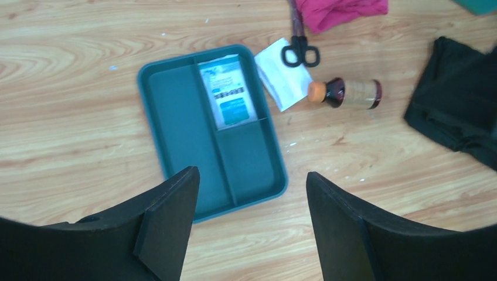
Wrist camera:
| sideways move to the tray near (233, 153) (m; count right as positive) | -0.03 |
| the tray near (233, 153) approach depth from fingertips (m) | 0.14 |
